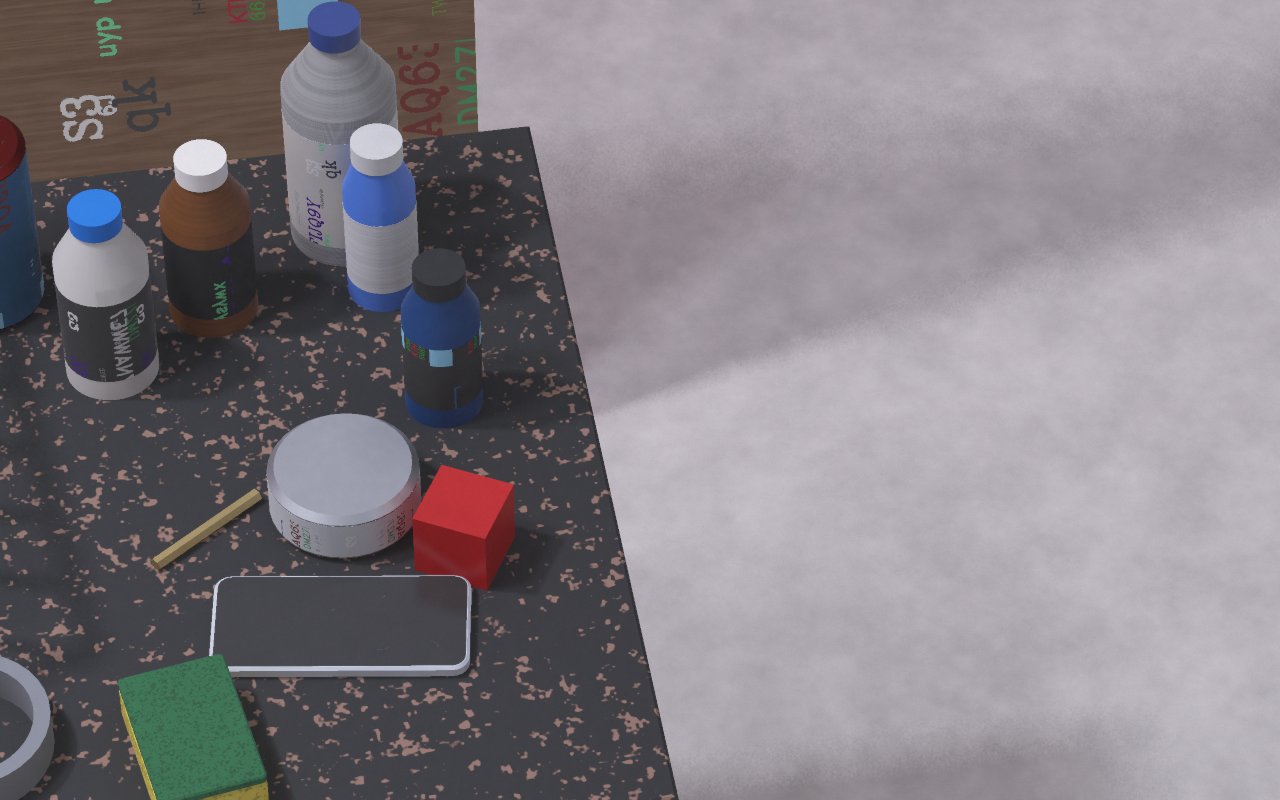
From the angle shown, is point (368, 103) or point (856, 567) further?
point (856, 567)

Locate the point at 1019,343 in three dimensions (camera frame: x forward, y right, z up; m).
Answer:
(3.542, 0.298, 0.044)

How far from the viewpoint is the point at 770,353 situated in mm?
3533

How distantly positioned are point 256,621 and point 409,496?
0.365 ft

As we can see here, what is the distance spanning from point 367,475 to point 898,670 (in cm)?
89.3

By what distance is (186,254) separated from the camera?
2.576 meters

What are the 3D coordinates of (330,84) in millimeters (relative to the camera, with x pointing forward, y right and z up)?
(2574, -176, 180)

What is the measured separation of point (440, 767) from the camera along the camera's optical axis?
94.59 inches

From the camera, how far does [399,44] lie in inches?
123.90

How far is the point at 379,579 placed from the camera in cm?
248.3

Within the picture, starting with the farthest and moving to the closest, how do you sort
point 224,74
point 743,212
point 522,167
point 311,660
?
point 743,212 > point 224,74 > point 522,167 > point 311,660

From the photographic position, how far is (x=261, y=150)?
10.489ft

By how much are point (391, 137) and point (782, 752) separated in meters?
0.834

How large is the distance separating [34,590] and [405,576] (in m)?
0.205

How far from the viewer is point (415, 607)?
2469mm

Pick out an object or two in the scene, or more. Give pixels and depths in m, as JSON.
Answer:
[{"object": "phone", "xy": [342, 625], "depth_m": 2.460}, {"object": "bottle", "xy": [327, 121], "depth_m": 2.580}]

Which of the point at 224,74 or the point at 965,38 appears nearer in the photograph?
the point at 224,74

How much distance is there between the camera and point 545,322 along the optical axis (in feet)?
8.634
